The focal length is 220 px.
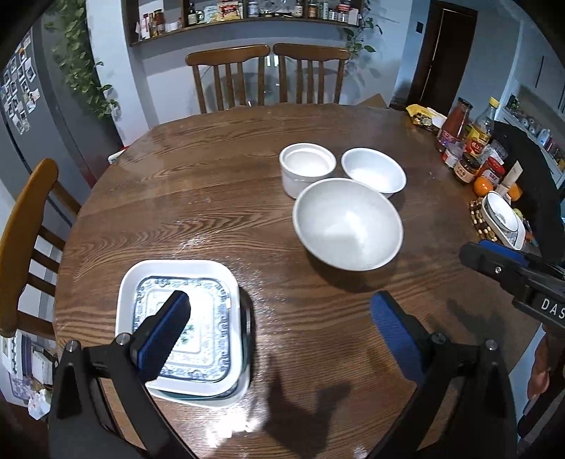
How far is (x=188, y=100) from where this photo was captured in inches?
44.45

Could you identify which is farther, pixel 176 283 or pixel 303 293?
pixel 303 293

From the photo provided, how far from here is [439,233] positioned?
1.053 feet

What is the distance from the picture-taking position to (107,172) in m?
0.401

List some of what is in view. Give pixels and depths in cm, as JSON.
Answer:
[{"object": "round wooden table", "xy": [198, 198], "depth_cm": 34.6}]

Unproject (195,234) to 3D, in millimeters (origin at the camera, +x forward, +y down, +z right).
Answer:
(305, 5, -132)

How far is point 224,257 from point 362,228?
0.661ft

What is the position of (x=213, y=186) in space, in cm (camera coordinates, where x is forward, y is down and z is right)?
(36.4, -7.9, -12.5)

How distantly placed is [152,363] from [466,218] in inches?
21.17

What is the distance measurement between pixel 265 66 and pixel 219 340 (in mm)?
1397

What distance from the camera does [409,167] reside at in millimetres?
423

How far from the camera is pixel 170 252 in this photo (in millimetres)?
286

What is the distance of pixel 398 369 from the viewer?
201 millimetres

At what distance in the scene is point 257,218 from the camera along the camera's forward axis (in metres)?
0.326

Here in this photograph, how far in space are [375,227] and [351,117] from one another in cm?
41.7

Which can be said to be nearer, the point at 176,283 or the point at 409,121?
the point at 176,283

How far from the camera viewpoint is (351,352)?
218mm

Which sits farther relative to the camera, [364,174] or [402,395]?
[364,174]
